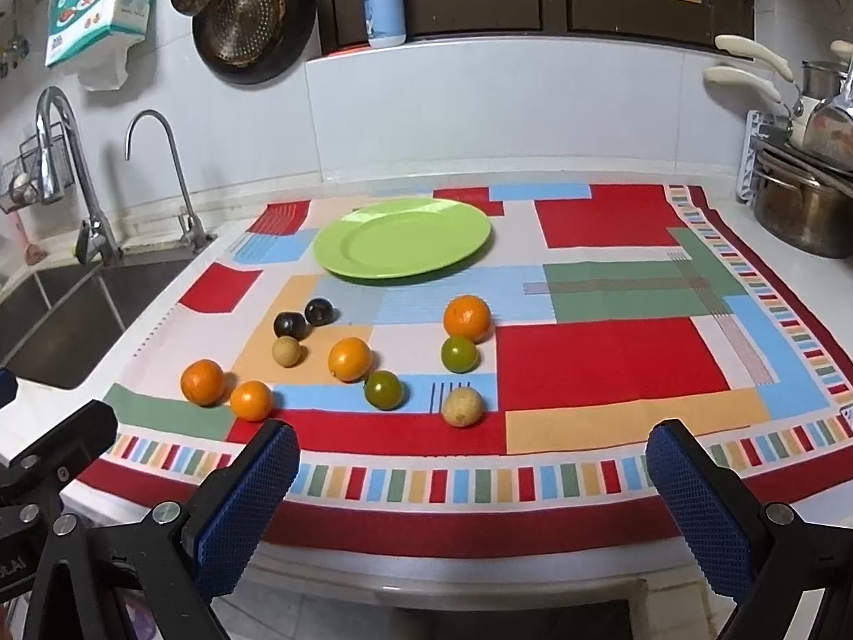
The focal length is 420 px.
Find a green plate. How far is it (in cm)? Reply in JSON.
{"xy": [403, 237], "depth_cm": 53.7}
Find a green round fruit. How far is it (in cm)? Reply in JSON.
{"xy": [460, 352], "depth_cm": 32.1}
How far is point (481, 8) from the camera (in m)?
0.560
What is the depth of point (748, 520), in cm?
6.1
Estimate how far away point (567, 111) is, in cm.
58.9
